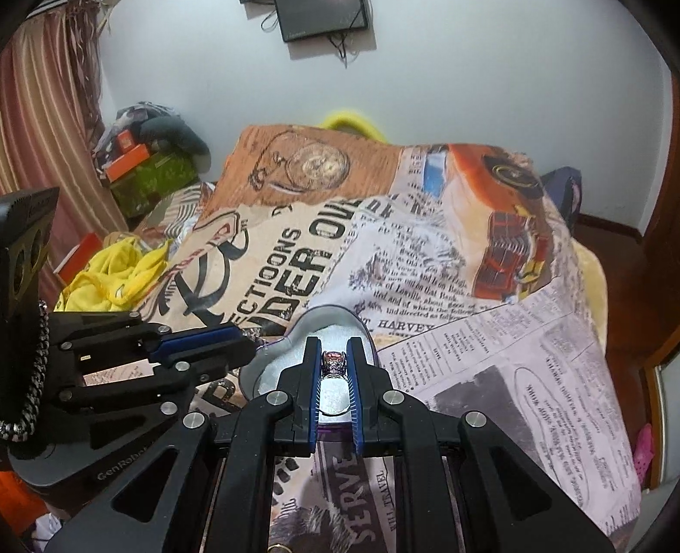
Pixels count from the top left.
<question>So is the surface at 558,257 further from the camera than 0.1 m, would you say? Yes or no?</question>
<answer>Yes.</answer>
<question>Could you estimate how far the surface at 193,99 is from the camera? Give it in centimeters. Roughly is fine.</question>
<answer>The surface at 193,99 sits about 117 cm away.</answer>
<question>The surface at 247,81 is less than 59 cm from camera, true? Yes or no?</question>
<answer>No.</answer>
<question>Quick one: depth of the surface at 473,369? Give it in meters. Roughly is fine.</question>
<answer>Roughly 0.18 m from the viewpoint.</answer>
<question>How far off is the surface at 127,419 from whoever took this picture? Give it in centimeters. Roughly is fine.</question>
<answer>Roughly 7 cm from the viewpoint.</answer>
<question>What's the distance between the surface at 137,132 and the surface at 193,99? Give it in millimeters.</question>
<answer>They're about 392 mm apart.</answer>
